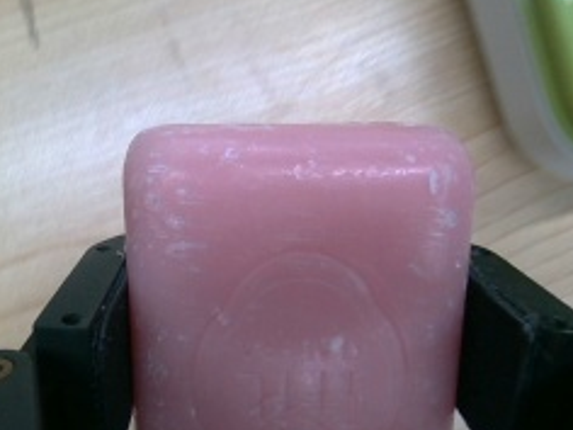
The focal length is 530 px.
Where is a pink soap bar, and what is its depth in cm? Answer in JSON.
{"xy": [299, 222], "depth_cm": 7.2}
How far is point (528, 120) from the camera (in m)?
0.12
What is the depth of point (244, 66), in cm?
14.1
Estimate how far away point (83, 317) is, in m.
0.07
